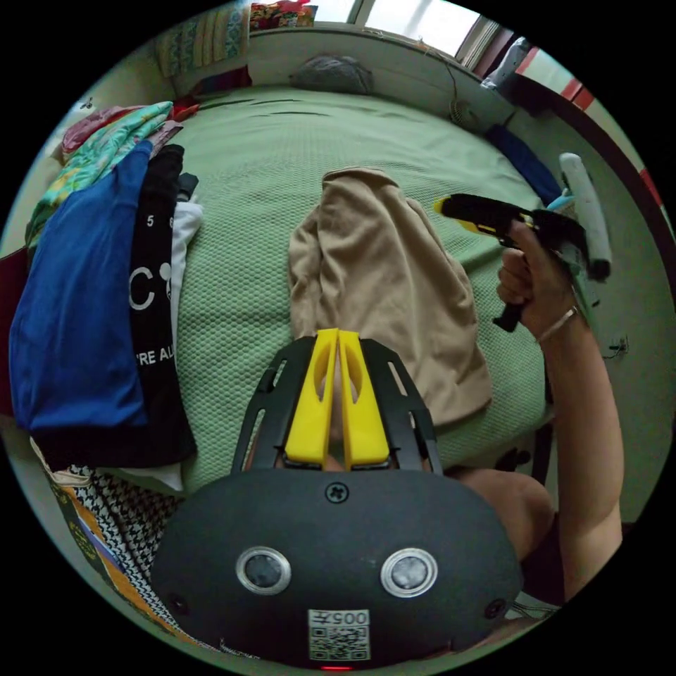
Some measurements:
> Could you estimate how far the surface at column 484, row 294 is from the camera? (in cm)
~27.4 centimetres
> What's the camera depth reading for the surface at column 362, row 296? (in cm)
~23.6 centimetres
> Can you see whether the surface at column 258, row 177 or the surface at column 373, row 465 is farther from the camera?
the surface at column 258, row 177
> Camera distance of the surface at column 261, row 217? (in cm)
~22.4 centimetres
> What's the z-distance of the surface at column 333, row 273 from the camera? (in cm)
~22.8 centimetres
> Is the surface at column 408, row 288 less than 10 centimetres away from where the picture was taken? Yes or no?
no
